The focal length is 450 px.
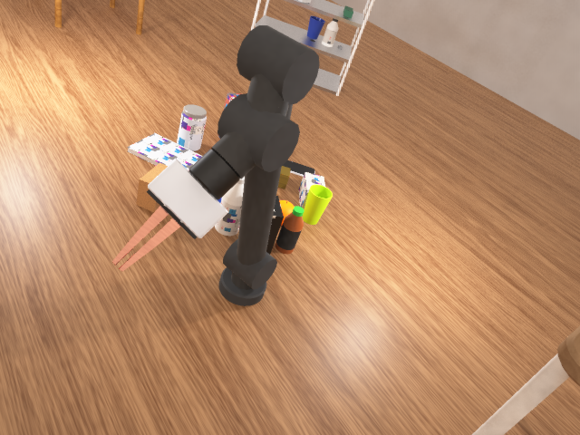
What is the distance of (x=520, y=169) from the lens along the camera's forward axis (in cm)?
239.7

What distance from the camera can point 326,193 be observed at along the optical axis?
1401 millimetres

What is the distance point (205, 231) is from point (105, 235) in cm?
54.9

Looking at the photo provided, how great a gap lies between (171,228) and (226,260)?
38.3 centimetres

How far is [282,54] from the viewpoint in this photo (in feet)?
2.12

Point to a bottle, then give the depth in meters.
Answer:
(290, 231), 1.217 meters

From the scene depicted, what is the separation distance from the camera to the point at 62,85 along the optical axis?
1.64 meters

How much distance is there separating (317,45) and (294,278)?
1.61 meters

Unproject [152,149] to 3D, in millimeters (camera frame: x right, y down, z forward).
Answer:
(-447, -220, 1453)

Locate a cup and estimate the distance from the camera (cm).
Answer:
[316, 203], 135.6 cm

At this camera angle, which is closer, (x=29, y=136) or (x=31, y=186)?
(x=31, y=186)

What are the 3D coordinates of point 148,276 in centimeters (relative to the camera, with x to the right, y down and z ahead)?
(-33.4, 14.0, 105.1)

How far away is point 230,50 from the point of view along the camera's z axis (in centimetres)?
252.2

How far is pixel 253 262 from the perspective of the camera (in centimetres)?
100.2

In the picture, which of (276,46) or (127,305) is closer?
(276,46)

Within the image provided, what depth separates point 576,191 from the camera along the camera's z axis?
237.8 cm

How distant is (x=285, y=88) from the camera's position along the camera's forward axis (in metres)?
0.66

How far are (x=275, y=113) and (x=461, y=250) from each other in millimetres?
1122

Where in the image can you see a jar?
(191, 127)

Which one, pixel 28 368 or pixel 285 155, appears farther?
pixel 28 368
